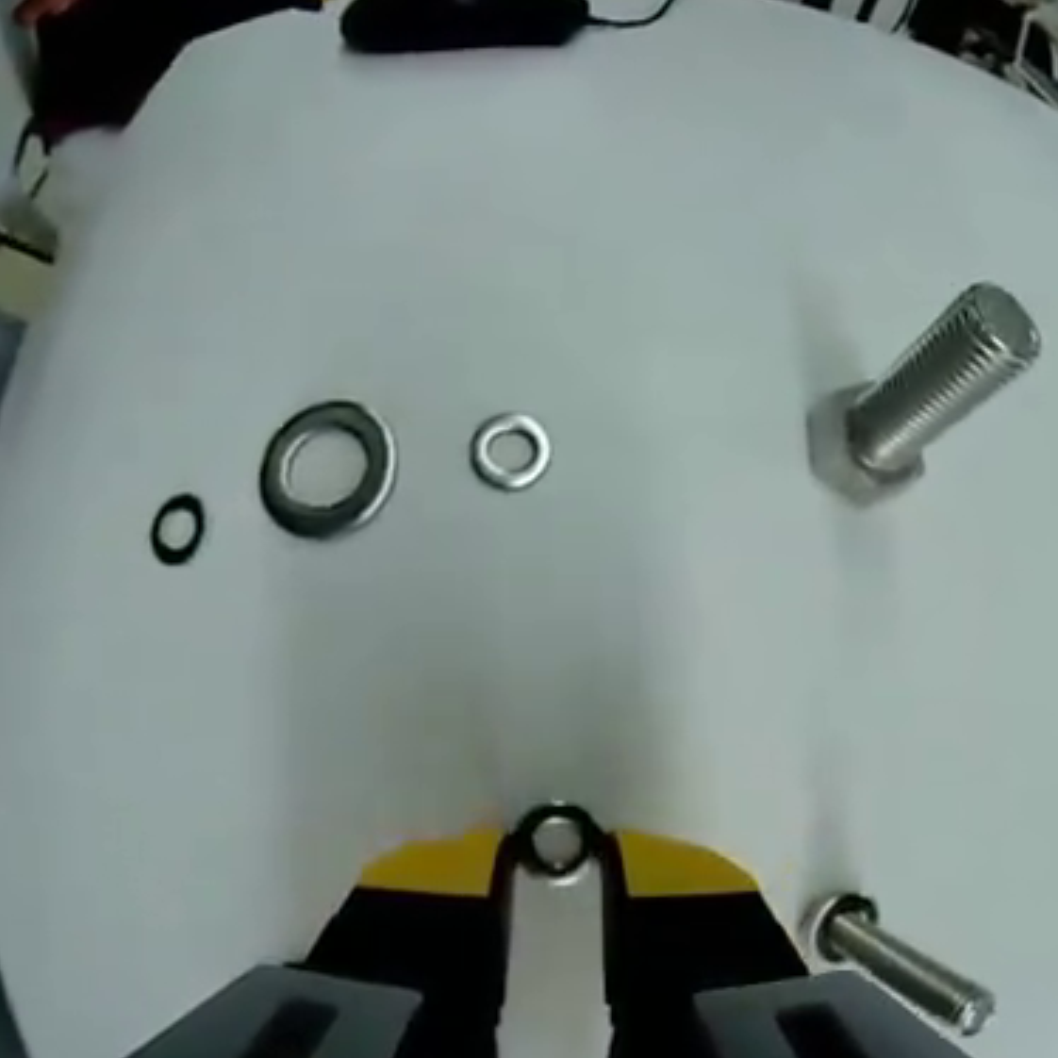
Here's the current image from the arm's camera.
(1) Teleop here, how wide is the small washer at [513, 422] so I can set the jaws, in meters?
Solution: About 0.019 m
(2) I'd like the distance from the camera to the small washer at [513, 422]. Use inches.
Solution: About 5.6 in
